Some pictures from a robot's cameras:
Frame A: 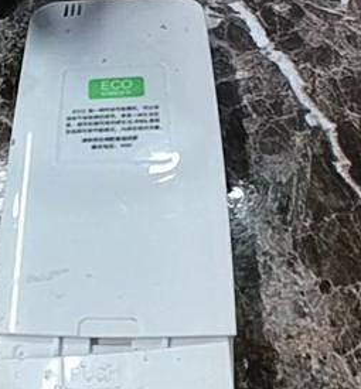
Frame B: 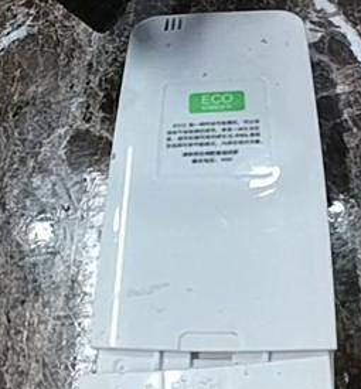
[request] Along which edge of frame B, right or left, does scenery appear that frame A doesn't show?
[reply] Left.
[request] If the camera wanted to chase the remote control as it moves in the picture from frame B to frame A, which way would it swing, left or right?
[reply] Left.
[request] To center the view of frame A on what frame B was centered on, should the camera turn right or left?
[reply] Left.
